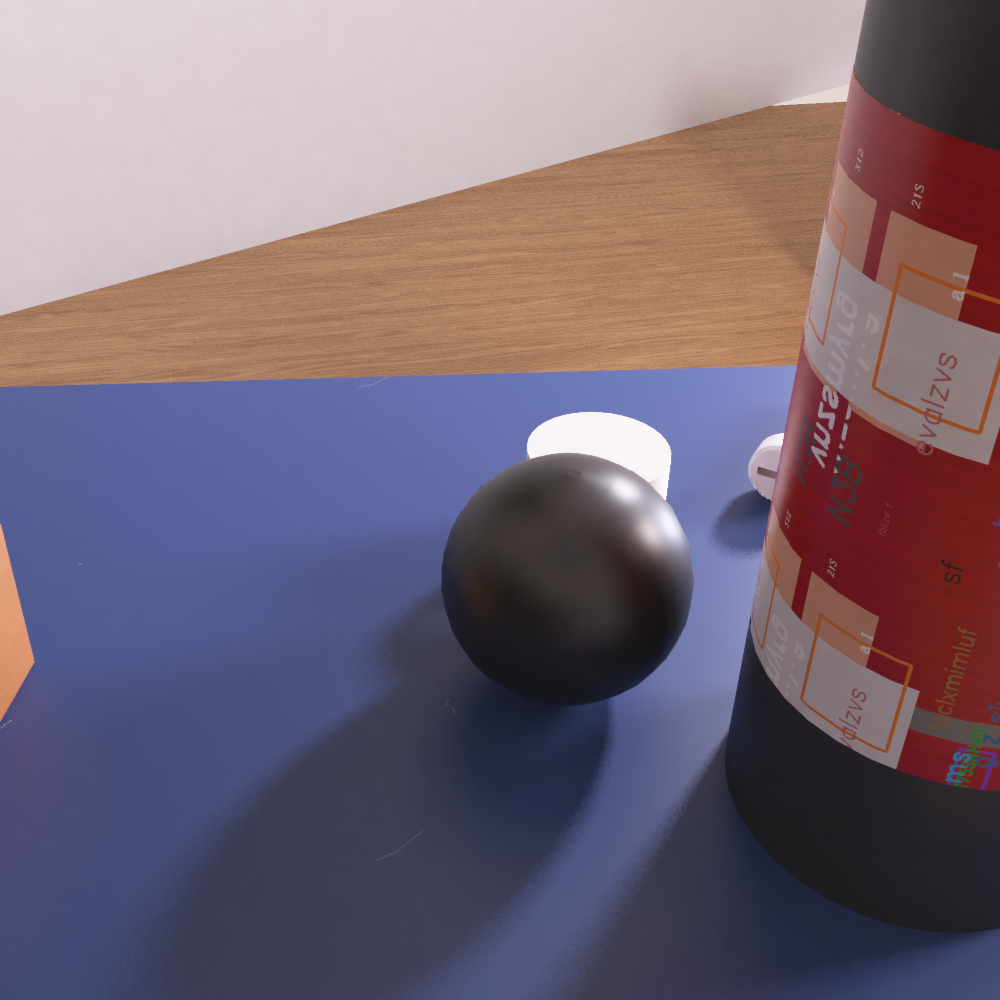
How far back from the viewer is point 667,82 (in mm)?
4805

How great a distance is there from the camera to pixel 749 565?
33.6cm

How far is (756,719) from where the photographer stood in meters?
0.250

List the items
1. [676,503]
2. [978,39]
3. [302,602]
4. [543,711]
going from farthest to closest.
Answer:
[676,503], [302,602], [543,711], [978,39]

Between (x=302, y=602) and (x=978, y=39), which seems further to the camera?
(x=302, y=602)

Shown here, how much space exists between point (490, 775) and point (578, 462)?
0.071m

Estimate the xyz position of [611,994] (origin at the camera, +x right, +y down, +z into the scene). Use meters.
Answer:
(0.020, 0.090, 0.229)

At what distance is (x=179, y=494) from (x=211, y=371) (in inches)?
118.69

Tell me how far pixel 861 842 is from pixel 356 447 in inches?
7.79

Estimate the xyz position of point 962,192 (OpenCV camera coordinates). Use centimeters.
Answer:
(6.3, -4.2, 17.1)

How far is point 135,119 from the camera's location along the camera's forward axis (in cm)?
349.1

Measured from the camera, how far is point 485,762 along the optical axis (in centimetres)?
27.5

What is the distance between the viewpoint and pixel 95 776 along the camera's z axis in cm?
26.8

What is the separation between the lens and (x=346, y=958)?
234 mm

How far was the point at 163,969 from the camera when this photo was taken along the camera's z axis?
23.1 cm

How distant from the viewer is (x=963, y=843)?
228 mm

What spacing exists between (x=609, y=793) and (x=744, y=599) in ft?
0.255

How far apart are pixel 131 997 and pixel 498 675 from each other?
3.74 inches

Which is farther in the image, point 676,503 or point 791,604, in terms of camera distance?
point 676,503

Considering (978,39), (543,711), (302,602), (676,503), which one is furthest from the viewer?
(676,503)

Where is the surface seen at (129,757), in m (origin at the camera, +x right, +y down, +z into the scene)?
(-0.081, 0.056, 0.273)

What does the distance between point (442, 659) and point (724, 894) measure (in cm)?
8.9
